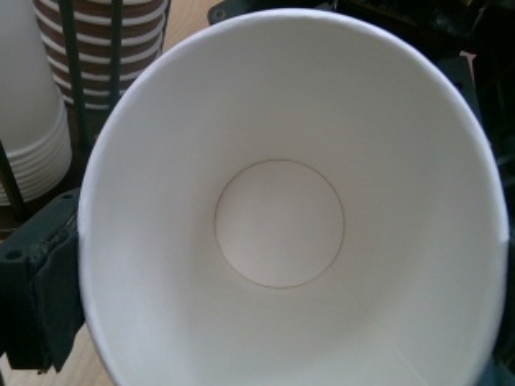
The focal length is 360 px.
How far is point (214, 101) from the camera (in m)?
0.09
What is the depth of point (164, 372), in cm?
8.0
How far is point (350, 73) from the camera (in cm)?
8.1
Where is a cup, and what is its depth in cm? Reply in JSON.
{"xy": [279, 222], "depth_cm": 12.7}
